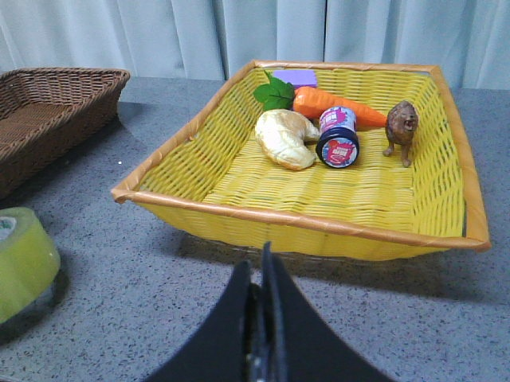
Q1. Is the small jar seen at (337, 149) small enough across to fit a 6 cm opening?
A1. Yes.

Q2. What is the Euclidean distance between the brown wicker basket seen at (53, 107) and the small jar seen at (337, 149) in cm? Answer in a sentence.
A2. The 3D distance between the brown wicker basket seen at (53, 107) and the small jar seen at (337, 149) comes to 49.1 cm.

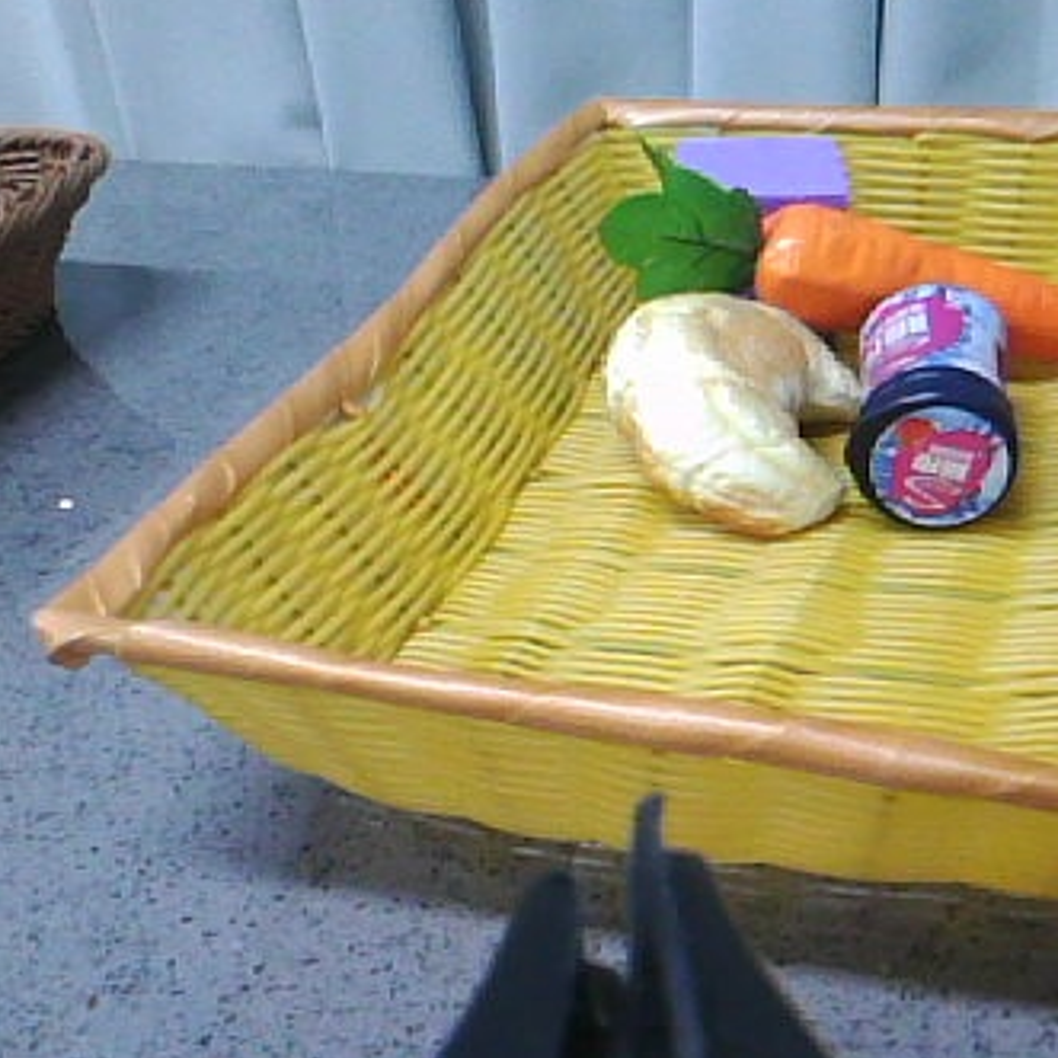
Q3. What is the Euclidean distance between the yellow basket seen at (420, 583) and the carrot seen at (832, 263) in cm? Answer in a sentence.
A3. The 3D distance between the yellow basket seen at (420, 583) and the carrot seen at (832, 263) comes to 17.8 cm.

